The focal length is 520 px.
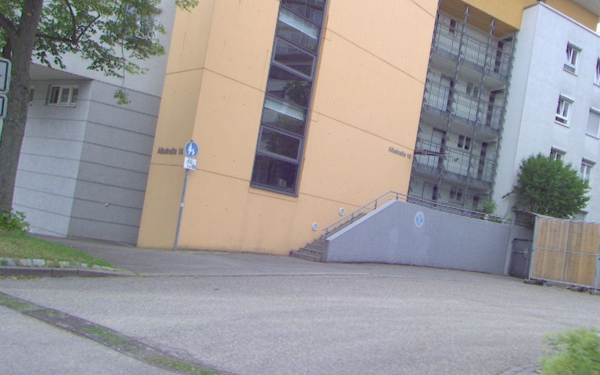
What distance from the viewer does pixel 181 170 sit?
48.7ft

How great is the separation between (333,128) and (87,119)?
26.0 feet

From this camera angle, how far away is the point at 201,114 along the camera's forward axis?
1479 centimetres

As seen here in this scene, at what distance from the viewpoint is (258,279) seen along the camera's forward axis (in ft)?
34.5

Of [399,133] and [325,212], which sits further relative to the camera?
[399,133]

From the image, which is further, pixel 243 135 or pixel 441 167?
pixel 441 167

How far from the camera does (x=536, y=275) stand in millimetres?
16528

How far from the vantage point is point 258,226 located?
53.5 ft

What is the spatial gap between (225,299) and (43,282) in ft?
8.53

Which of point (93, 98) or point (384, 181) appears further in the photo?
point (384, 181)

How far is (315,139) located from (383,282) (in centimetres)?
685

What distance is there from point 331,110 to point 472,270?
8425 millimetres

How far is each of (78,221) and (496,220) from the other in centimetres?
1782

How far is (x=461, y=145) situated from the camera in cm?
2896

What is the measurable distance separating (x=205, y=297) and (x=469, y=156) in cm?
2242

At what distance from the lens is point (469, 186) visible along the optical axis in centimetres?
2517

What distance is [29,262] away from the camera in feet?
26.9

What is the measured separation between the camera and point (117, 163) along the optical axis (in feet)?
56.9

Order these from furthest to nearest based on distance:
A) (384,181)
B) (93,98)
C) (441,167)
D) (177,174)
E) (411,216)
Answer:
(441,167)
(384,181)
(411,216)
(93,98)
(177,174)

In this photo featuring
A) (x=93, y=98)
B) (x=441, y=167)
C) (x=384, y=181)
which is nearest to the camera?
(x=93, y=98)

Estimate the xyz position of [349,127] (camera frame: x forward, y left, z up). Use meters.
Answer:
(18.75, -1.79, 2.06)

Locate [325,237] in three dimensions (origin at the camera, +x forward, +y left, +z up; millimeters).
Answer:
(17970, -904, -1702)

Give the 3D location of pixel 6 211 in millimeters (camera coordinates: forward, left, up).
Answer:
(10636, 5786, -472)
